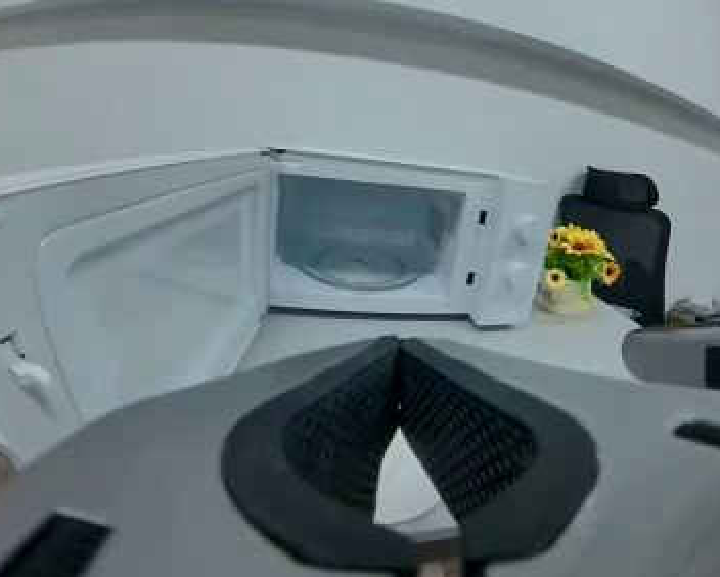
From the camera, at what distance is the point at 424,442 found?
10.7 cm

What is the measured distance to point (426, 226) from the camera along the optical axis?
64.0 cm

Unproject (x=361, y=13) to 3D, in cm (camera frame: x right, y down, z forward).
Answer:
(-2.4, -91.8, 77.6)

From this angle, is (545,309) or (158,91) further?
(158,91)

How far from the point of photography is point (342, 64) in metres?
0.90

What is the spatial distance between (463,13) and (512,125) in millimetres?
486

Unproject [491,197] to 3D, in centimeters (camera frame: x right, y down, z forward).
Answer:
(20.0, -13.1, 42.6)

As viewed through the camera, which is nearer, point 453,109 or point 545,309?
point 545,309

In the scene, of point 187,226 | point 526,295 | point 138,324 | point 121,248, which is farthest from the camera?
point 526,295

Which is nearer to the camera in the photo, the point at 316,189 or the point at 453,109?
the point at 316,189

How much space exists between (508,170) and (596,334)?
2.715 feet

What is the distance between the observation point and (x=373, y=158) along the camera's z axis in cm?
39.6

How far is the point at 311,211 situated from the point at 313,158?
30.5cm

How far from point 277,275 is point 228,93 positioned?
854mm

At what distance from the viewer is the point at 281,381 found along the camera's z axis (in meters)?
0.09

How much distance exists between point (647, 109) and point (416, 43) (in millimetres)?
1219

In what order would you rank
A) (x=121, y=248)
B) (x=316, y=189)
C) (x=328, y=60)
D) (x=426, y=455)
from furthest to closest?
(x=328, y=60) → (x=316, y=189) → (x=121, y=248) → (x=426, y=455)

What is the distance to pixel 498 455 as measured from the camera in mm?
75

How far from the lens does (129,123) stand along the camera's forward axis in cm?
96.4

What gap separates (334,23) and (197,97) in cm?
57.8

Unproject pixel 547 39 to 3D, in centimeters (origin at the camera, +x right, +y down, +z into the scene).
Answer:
(65.2, -83.0, 71.3)

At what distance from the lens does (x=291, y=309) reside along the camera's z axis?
0.52 metres

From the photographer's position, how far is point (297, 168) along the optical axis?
1.306ft
